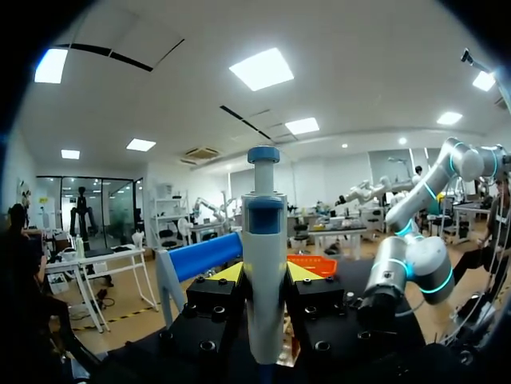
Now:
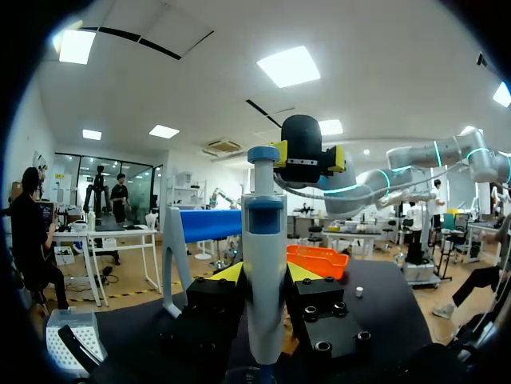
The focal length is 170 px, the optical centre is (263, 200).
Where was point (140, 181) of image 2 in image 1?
[122, 195]
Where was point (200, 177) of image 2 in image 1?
[181, 186]
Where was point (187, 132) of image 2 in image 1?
[163, 143]
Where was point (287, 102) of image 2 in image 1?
[261, 104]
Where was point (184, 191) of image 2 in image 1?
[167, 203]
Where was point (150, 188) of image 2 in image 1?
[133, 203]
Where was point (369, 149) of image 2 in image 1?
[347, 143]
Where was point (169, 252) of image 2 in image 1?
[165, 291]
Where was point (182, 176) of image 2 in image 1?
[163, 187]
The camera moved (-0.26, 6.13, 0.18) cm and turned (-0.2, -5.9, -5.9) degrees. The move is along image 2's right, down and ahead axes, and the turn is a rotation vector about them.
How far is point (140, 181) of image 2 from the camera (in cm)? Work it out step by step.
Same point in image 1: (122, 195)
Lens distortion: too large to triangulate
Estimated depth ≈ 461.3 cm
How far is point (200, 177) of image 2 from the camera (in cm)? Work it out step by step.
Same point in image 1: (181, 186)
Lens distortion: too large to triangulate
Estimated depth ≈ 525.3 cm
